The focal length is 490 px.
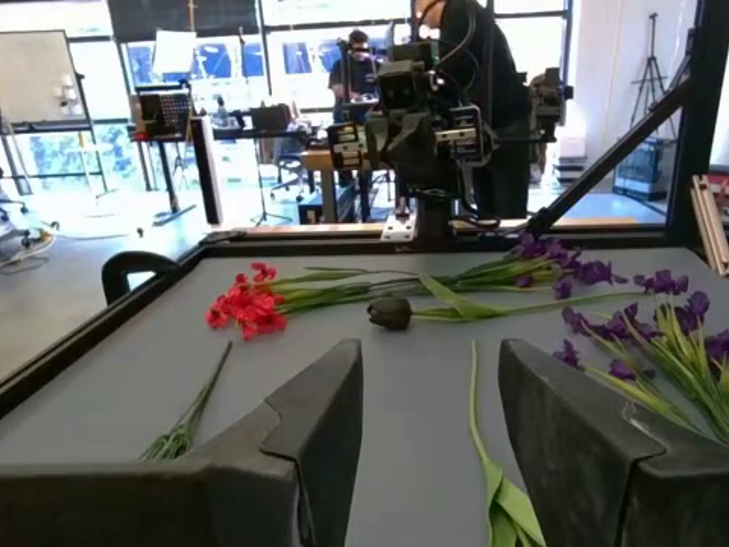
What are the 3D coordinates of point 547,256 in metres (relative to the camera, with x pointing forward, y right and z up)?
(0.611, 0.231, 0.022)

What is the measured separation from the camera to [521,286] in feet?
1.930

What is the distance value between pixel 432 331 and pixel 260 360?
0.568 feet

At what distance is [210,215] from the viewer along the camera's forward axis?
12.634 ft

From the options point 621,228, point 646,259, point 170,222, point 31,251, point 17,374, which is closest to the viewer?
point 17,374

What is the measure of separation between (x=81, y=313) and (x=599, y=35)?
4693mm

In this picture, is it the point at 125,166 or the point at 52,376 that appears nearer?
the point at 52,376

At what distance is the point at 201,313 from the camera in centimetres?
58.6

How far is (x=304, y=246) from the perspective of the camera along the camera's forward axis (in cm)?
76.9

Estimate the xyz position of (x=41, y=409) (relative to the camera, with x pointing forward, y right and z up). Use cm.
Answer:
(42.0, -27.1, -11.4)

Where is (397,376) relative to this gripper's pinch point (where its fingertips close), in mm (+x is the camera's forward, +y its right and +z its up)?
(323, 14, -70)

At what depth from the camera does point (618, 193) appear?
14.709 ft

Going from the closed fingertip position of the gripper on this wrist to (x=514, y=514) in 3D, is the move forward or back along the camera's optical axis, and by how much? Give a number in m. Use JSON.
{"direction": "forward", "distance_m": 0.169}

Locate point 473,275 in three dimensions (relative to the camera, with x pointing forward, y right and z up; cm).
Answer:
(60.1, 13.4, -0.3)

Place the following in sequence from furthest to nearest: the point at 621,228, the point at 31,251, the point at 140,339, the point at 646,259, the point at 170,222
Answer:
1. the point at 170,222
2. the point at 31,251
3. the point at 621,228
4. the point at 646,259
5. the point at 140,339

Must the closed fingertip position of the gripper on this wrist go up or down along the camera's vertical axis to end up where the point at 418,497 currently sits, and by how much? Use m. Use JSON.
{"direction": "down", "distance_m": 0.119}

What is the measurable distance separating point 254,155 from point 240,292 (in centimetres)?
362.3

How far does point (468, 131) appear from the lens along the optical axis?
0.542 meters

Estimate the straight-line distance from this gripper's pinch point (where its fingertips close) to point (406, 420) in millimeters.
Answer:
281

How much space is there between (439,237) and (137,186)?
175.33 inches

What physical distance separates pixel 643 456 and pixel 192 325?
0.548 m

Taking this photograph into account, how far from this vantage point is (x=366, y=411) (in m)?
0.388

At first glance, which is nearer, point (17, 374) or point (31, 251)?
point (17, 374)

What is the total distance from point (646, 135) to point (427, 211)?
32.0cm

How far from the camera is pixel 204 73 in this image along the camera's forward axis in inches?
165.91

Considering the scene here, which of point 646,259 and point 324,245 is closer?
point 646,259

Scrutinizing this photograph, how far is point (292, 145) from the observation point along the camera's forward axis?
3986mm
